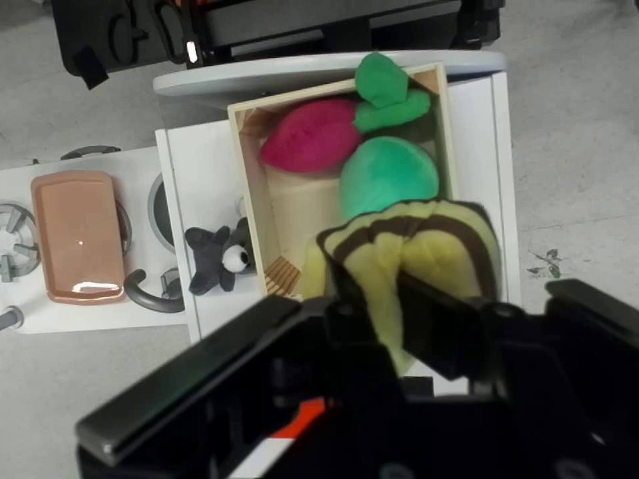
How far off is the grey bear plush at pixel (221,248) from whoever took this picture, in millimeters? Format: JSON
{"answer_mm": 367}
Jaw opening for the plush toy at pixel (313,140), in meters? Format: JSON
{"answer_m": 0.044}
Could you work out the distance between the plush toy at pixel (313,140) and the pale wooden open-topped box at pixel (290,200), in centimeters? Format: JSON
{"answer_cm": 7.4}
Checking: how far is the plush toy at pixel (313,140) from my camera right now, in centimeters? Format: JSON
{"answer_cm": 30.9}
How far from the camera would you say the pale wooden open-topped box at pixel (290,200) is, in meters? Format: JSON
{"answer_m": 0.374}
